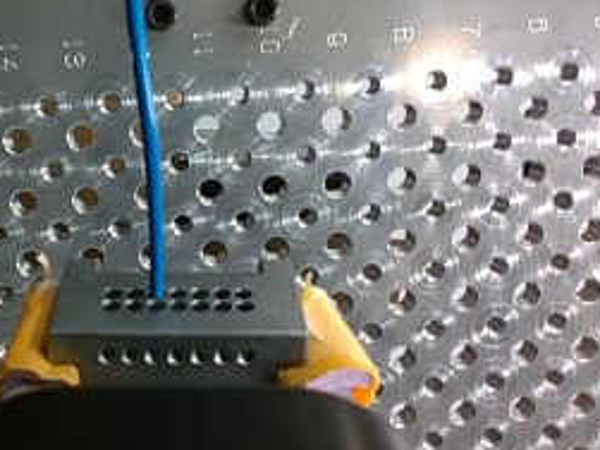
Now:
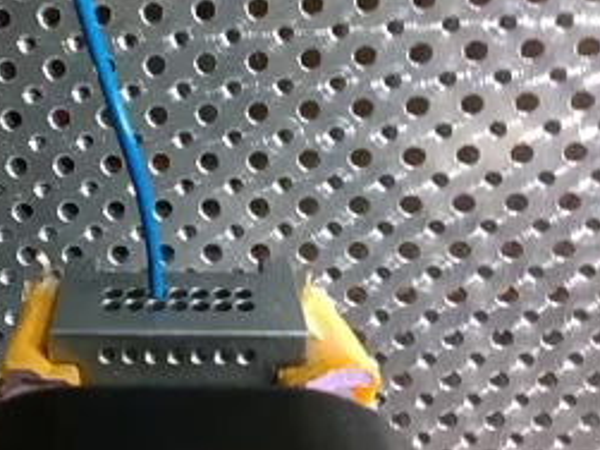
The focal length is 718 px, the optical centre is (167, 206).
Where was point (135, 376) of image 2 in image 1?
moved
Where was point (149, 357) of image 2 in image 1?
moved
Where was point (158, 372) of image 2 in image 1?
moved
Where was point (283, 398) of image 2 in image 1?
on the gripper
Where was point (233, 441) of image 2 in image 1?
on the gripper
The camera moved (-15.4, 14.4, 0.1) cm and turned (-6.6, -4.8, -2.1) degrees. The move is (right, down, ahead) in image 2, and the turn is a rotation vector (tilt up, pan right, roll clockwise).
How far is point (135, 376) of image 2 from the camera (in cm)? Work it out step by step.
In image 1: it moved, so can't triangulate
Depth by eye ≈ 11.6 cm
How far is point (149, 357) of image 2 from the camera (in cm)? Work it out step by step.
In image 1: it moved, so can't triangulate
Depth by eye ≈ 11.5 cm
